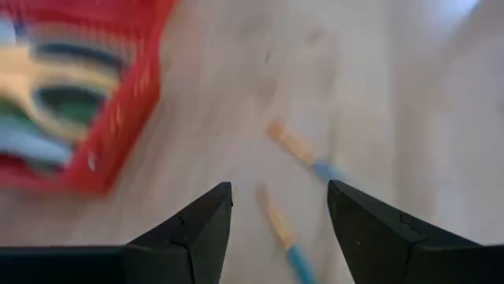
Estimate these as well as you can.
1. Estimate how much forward motion is left before the fingertips draw even with the red tray seen at (121, 114). (in millimetres)
Close to 46 millimeters.
2. Estimate how much forward motion is left before the fingertips draw even with the brush seen at (298, 260). (in millimetres)
Close to 22 millimeters.
3. Estimate how much forward motion is left before the fingertips draw even with the yellow scissors seen at (32, 74). (in millimetres)
Close to 53 millimeters.
4. In the wrist cam, what up/down offset separates the end effector's pointing axis from the brush seen at (298, 260)? (in millimetres)
Roughly 61 millimeters down.
5. In the wrist camera image, what side-to-side and up-down translation aligns the tool tip with the red tray seen at (121, 114)? (in millimetres)
Jog 86 millimeters left and 22 millimeters up.
6. Report the yellow scissors seen at (32, 74)'s offset above or below the gripper's aim line in the gripper's own frame. (in millimetres)
That's 44 millimeters up, gripper frame.
7. Checking alignment with the brush seen at (298, 260): does the arm go left or right?
The brush seen at (298, 260)? right.
